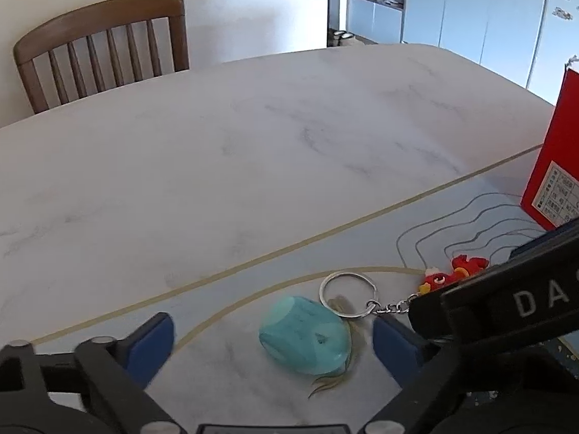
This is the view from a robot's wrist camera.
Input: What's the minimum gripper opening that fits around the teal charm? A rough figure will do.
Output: 4 centimeters
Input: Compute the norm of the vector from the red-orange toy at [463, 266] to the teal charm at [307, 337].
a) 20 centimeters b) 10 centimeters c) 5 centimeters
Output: b
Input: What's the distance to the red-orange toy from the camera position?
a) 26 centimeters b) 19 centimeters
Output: b
